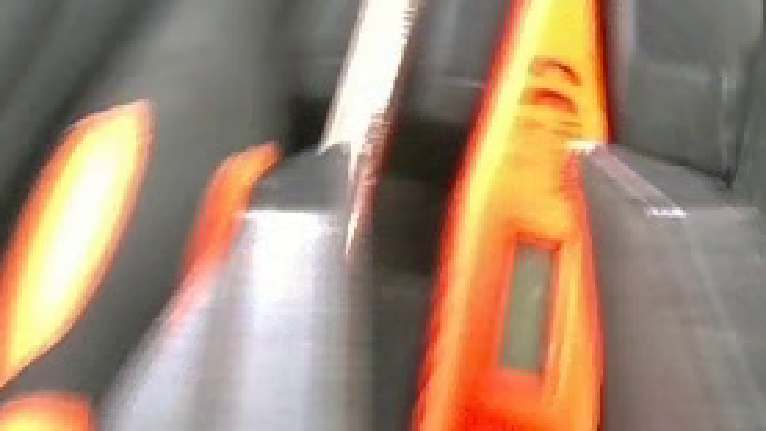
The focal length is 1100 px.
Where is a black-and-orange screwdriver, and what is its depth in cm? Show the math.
Location: (189, 120)
Opposite edges: (112, 71), (275, 147)
Size in pixels = √((275 - 112)² + (147 - 71)²) = 180 px
Physical size ≈ 2.0 cm
Depth = focal length · physical size / size in pixels = 1100 · 2.0 / 180 = 12.2 cm
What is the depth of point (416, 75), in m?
0.130
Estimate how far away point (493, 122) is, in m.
0.124
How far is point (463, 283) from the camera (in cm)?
10.9
